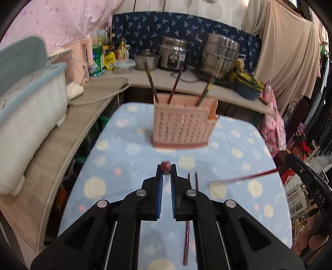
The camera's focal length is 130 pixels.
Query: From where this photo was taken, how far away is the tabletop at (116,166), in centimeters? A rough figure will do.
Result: Approximately 32 cm.
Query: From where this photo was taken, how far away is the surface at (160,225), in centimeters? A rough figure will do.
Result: Approximately 22 cm.
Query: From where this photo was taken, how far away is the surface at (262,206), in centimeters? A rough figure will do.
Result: Approximately 25 cm.
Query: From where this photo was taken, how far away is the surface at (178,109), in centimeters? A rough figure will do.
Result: Approximately 30 cm.
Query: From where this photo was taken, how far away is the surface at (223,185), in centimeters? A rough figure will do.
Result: Approximately 31 cm.
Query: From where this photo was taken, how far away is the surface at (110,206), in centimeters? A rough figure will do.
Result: Approximately 6 cm.
